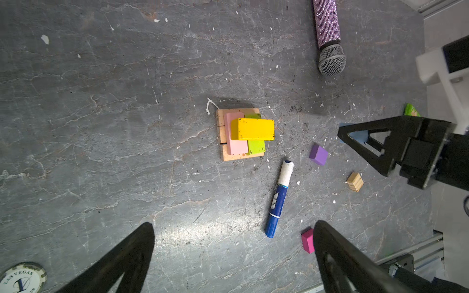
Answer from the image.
fingertip-to-magenta cube at (x=306, y=236) distance = 296mm.
end effector advance needed to reach the purple cube at (x=318, y=156) = 220mm.
left or right from the gripper to the purple cube at (x=318, y=156) = Right.
